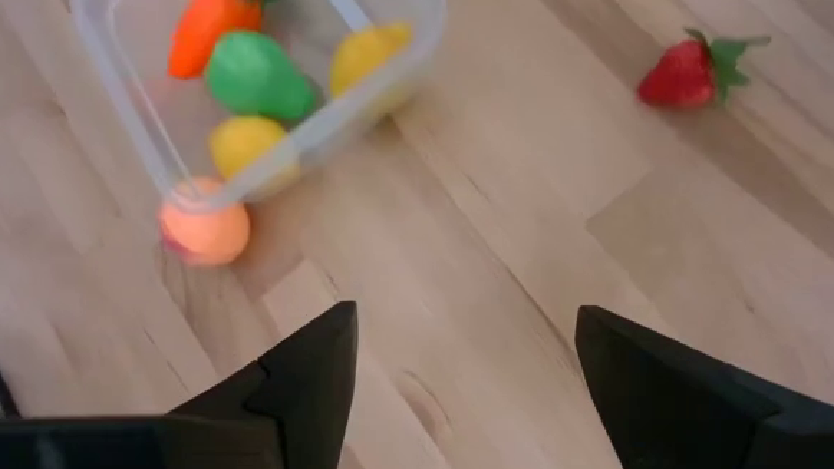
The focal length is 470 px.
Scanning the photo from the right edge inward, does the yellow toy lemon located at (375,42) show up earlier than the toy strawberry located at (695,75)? No
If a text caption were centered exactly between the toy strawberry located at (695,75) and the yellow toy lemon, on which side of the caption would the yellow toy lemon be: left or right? Left
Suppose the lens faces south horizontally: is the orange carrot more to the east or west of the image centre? East
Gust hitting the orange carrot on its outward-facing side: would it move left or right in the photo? Right
